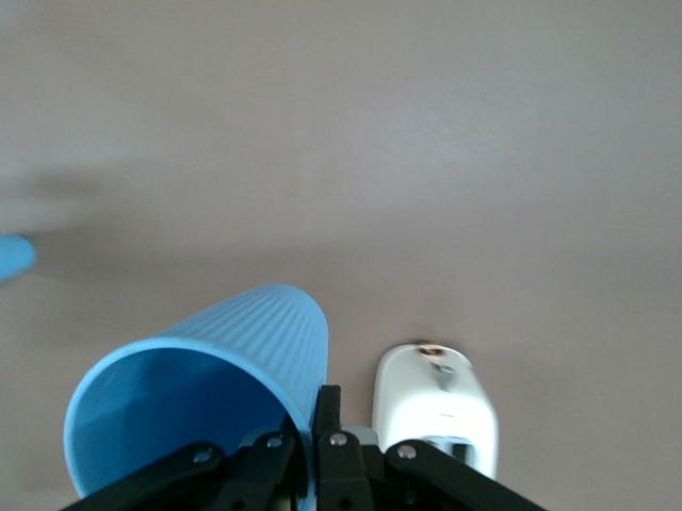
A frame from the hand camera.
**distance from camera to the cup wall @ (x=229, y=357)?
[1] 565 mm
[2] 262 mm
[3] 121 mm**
[3]

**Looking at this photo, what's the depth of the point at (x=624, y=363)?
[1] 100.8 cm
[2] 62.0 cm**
[2]

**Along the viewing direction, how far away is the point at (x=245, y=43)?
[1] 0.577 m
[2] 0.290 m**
[1]

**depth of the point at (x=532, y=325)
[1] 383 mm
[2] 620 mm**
[2]

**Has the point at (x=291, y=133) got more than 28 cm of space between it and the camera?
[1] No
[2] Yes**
[2]

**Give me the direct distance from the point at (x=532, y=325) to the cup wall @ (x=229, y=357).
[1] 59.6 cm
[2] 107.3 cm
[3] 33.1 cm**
[1]

